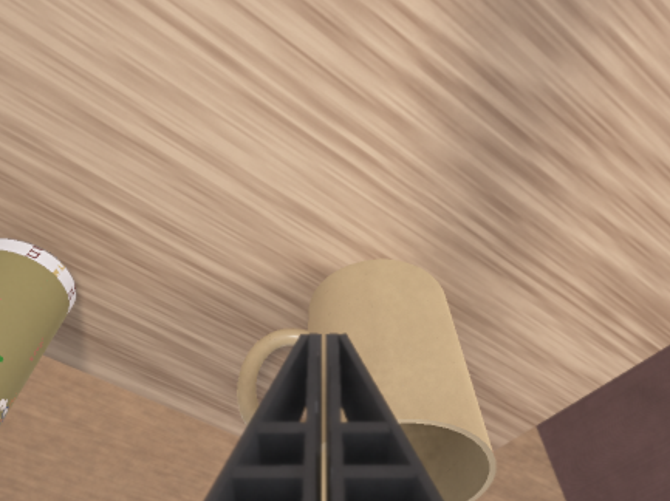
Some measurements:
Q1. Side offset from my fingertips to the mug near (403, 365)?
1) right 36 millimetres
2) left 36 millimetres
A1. 1

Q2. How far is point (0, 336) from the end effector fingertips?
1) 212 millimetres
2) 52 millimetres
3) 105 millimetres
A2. 1

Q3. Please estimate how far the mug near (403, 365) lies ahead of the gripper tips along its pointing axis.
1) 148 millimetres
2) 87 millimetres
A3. 2

